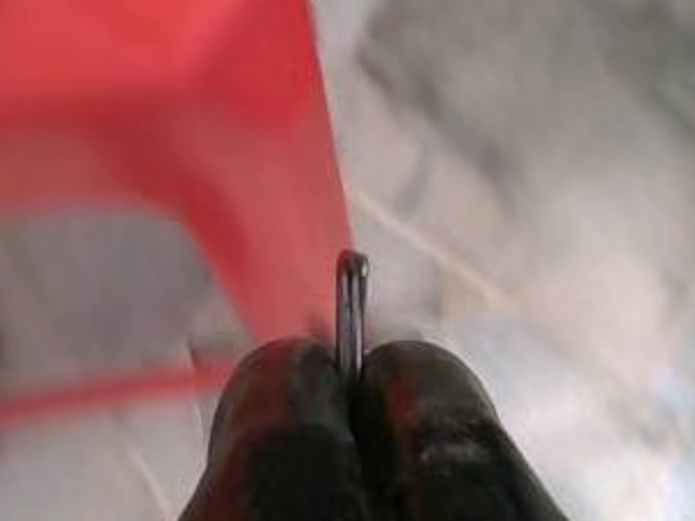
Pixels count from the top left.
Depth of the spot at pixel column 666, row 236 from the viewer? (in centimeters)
72.1 centimeters
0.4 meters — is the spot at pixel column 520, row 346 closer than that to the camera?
No
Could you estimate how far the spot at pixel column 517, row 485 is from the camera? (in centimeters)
6.6 centimeters
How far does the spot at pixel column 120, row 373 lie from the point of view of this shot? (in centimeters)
67.7 centimeters
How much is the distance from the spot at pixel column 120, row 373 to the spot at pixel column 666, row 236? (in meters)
0.425 meters
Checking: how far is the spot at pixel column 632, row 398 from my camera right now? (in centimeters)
68.6 centimeters
